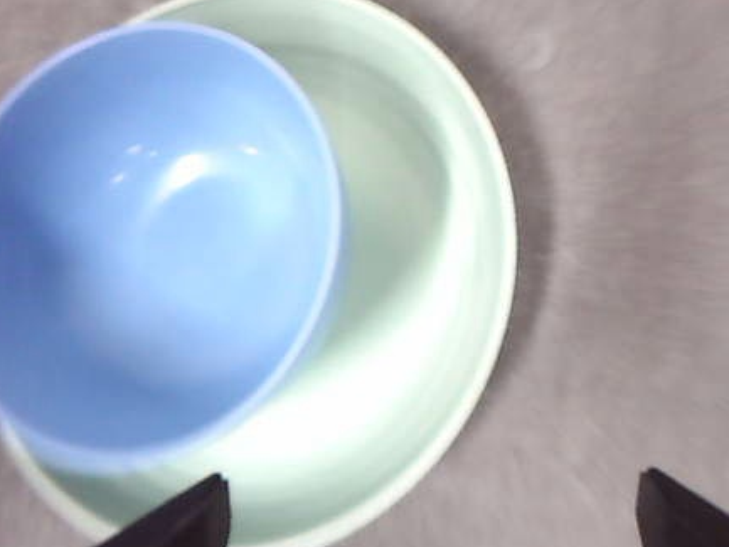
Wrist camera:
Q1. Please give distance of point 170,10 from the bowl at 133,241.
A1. 0.09 metres

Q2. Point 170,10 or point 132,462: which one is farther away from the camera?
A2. point 170,10

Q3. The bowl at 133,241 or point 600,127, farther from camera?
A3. the bowl at 133,241

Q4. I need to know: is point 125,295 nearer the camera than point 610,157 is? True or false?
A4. false

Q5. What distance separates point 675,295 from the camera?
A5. 0.24 metres

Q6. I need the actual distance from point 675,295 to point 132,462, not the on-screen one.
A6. 0.18 metres

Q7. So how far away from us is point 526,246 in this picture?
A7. 0.26 metres

